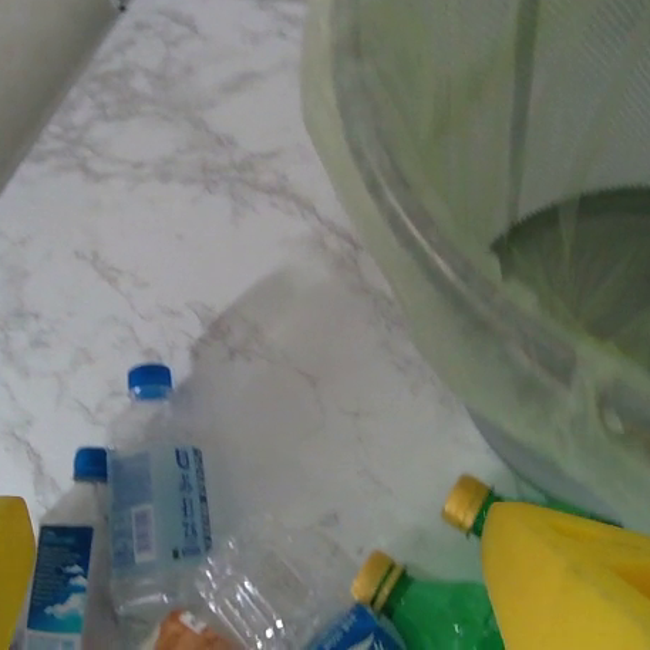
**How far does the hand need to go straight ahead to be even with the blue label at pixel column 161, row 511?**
~0.192 m

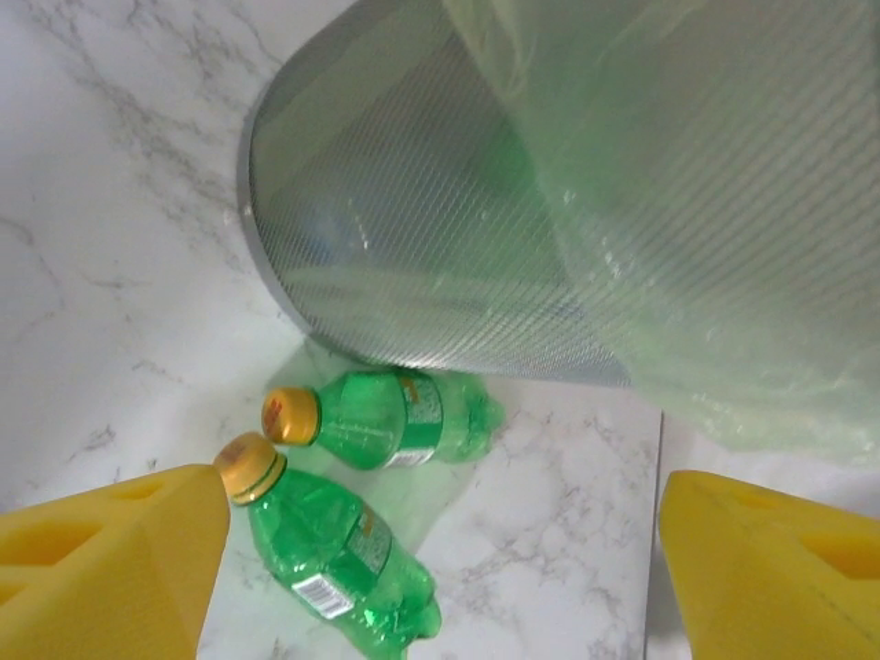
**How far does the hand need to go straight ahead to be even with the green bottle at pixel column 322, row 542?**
~0.106 m

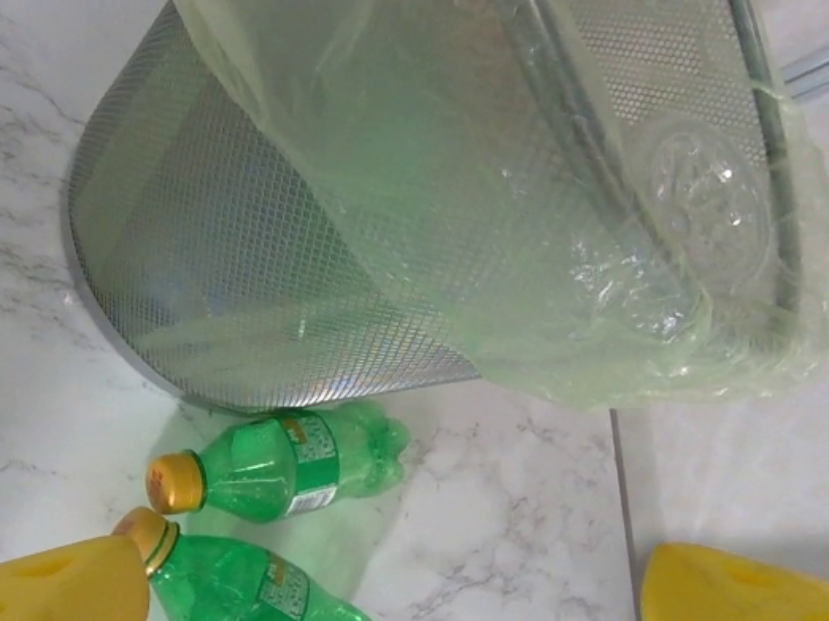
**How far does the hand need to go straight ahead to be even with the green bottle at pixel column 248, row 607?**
~0.134 m

